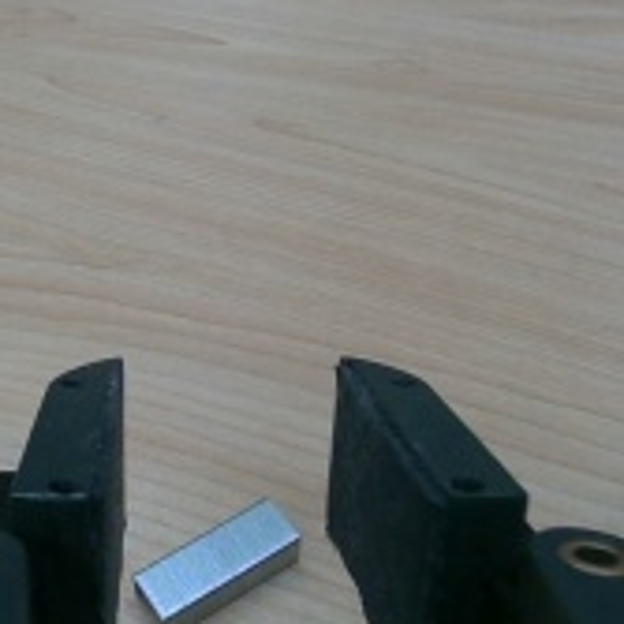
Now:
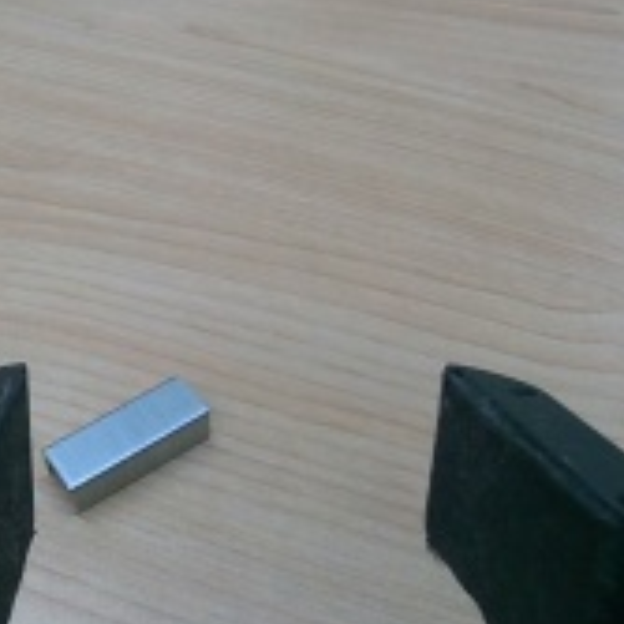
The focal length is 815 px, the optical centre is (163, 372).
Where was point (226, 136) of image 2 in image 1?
[300, 236]
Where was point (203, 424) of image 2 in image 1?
[294, 549]
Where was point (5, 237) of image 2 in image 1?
[83, 339]
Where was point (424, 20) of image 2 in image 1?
[493, 116]
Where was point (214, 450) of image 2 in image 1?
[305, 576]
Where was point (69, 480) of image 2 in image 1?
[161, 609]
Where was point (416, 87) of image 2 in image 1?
[490, 187]
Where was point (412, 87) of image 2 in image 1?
[486, 187]
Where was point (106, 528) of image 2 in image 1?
out of view
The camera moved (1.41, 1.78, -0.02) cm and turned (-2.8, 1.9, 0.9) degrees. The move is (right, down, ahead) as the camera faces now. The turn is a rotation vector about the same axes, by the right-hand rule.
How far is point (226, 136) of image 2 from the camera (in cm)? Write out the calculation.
Same point in image 1: (300, 236)
Lens distortion: small
With the camera's turn undone = (300, 236) rotated by (2.8, -1.9, -0.9) degrees = (271, 194)
Shift in y = 194 − 136 = 58 px
Pixels from centre = 194 − 372 = -178 px
Depth = (focal length × move down − pixels from centre × move ahead) ÷ shift = (815 × 1.78 − (-178) × (-0.02)) ÷ 58 = (1450.7 − 3.56) ÷ 58 = 1447.14 ÷ 58 = 25.0 cm
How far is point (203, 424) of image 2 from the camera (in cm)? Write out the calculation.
Same point in image 1: (294, 549)
Lens distortion: small
With the camera's turn undone = (294, 549) rotated by (2.8, -1.9, -0.9) degrees = (268, 505)
Shift in y = 505 − 424 = 81 px
Pixels from centre = 505 − 372 = 133 px
Depth = (focal length × move down − pixels from centre × move ahead) ÷ shift = (815 × 1.78 − 133 × (-0.02)) ÷ 81 = (1450.7 − (-2.66)) ÷ 81 = 1453.36 ÷ 81 = 17.9 cm
